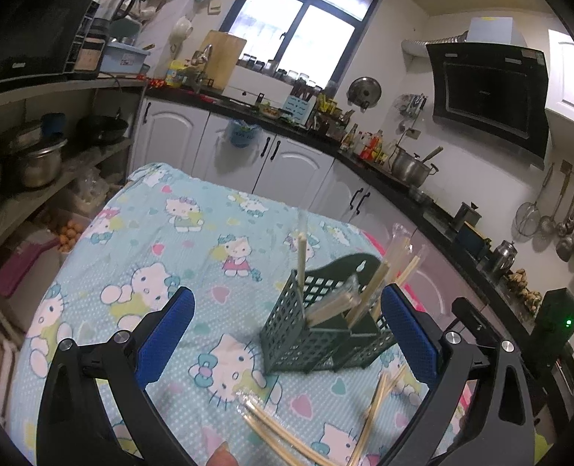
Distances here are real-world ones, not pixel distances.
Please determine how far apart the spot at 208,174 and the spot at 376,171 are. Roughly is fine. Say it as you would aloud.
Ninety-eight centimetres.
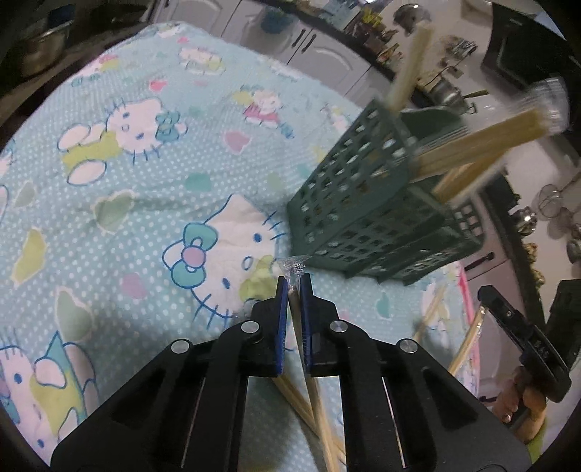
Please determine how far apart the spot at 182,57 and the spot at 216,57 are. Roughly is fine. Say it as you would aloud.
Seven centimetres.
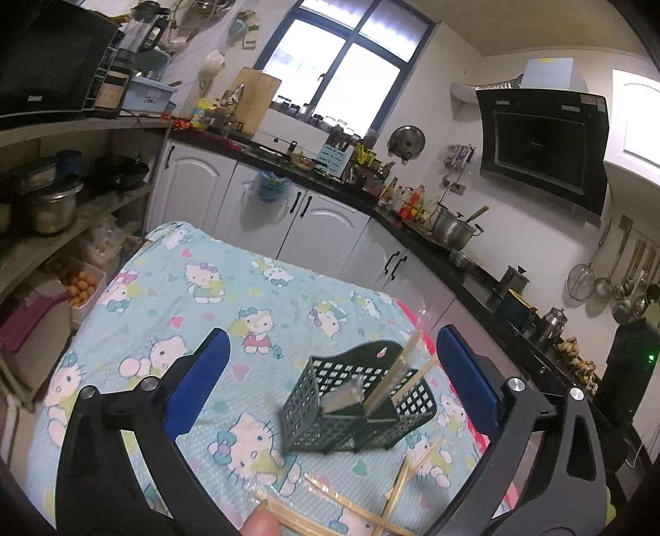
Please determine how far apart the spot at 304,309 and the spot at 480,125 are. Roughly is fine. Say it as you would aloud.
One hundred ninety-six centimetres.
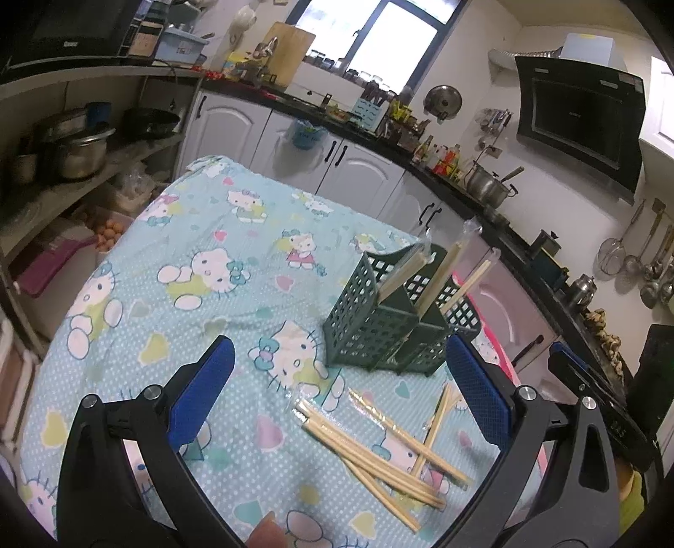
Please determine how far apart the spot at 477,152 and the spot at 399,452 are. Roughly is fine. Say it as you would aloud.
One hundred ninety-nine centimetres.
